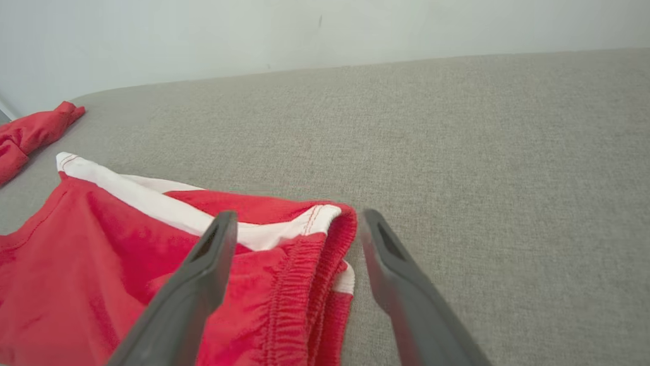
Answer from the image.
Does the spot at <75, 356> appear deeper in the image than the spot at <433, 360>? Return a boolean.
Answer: True
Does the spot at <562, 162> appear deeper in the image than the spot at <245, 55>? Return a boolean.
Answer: False
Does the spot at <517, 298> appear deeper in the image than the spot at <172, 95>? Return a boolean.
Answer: False
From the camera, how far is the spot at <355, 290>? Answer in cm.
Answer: 17.5
